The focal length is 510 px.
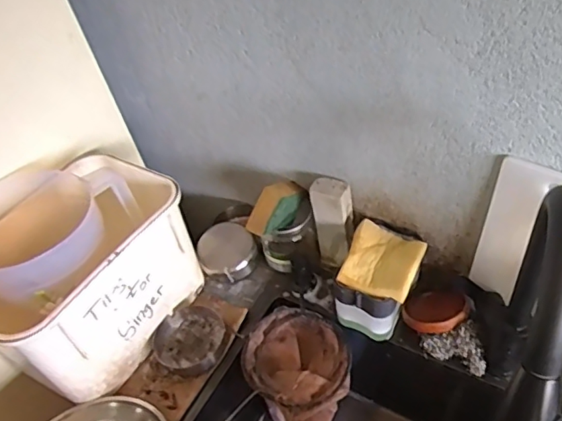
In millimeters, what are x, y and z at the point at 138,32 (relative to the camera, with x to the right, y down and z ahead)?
(-199, -255, 757)

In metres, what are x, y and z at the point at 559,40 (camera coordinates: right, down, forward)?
(0.263, -0.161, 0.444)

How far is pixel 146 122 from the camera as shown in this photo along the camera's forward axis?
0.908 meters

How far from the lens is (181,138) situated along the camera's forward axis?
35.47 inches

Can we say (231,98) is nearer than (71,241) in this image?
No

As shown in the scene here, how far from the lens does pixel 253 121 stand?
0.786 meters

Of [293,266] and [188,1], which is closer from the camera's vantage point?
[188,1]

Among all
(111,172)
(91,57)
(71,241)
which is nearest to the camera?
(71,241)

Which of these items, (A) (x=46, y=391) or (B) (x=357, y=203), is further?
(A) (x=46, y=391)

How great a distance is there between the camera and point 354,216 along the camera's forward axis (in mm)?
782

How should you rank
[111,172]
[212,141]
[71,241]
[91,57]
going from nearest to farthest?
[71,241], [111,172], [91,57], [212,141]

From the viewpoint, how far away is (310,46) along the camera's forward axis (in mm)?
608

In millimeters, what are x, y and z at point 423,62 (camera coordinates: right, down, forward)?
(157, -163, 537)

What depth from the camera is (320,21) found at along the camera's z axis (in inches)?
22.60

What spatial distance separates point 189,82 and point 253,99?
0.116m

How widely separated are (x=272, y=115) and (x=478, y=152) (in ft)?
1.007

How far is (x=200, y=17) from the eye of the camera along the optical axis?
26.93 inches

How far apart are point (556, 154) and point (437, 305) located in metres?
0.330

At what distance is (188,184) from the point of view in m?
0.956

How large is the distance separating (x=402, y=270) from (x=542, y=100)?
0.931 feet

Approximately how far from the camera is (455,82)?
533mm

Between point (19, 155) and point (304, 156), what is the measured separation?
0.572 metres

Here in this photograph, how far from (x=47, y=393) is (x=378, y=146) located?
0.649 m
